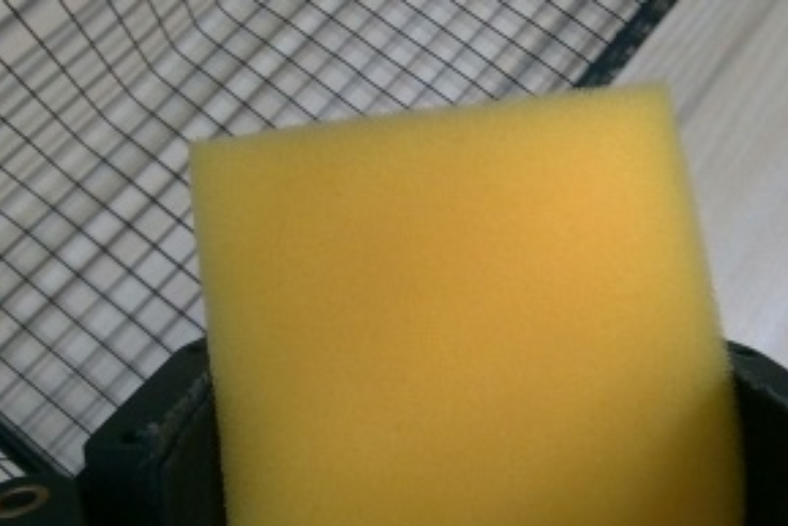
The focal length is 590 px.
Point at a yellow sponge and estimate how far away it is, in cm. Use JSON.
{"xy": [459, 369], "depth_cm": 7.7}
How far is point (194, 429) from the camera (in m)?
0.073
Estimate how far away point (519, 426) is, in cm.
7.7
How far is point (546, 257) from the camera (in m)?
0.080
